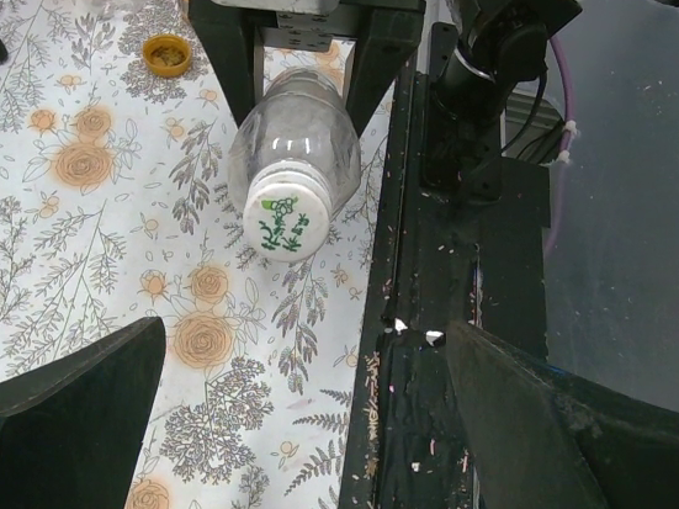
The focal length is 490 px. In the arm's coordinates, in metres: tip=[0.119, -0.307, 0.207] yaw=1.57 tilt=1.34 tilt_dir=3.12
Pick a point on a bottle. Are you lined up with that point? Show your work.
Bottle: pixel (293, 168)
Where the gripper would land if it went straight down: (273, 425)
Offset right in the picture ≈ -0.006 m (measured parallel to the ground, though from here the point appears right of the landing spot)
Offset up in the picture ≈ 0.056 m
Picture right, in the arm's axes = (cos(yaw), sin(yaw)) = (cos(1.57), sin(1.57)) = (0.001, 1.000)
Picture up, in the arm's axes = (-sin(yaw), cos(yaw)) = (-1.000, 0.001)
Move = offset right * picture right + offset up * picture up = -0.006 * (0.001, 1.000) + 0.056 * (-1.000, 0.001) = (-0.056, -0.006) m
New position = tip + move = (0.119, -0.307) + (-0.056, -0.006) = (0.063, -0.313) m
Distance to move = sqrt((-0.056)^2 + (-0.006)^2) = 0.056 m
Lined up (within 0.02 m)? 0.056 >= 0.02, so no
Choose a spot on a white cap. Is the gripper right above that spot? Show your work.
White cap: pixel (288, 212)
Where the gripper would land if it went straight down: (273, 425)
Offset right in the picture ≈ -0.008 m (measured parallel to the ground, though from here the point appears right of the landing spot)
Offset up in the picture ≈ 0.038 m
Picture right, in the arm's axes = (cos(yaw), sin(yaw)) = (cos(1.57), sin(1.57)) = (0.001, 1.000)
Picture up, in the arm's axes = (-sin(yaw), cos(yaw)) = (-1.000, 0.001)
Move = offset right * picture right + offset up * picture up = -0.008 * (0.001, 1.000) + 0.038 * (-1.000, 0.001) = (-0.038, -0.008) m
New position = tip + move = (0.119, -0.307) + (-0.038, -0.008) = (0.081, -0.315) m
Distance to move = sqrt((-0.038)^2 + (-0.008)^2) = 0.039 m
Lined up (within 0.02 m)? 0.039 >= 0.02, so no
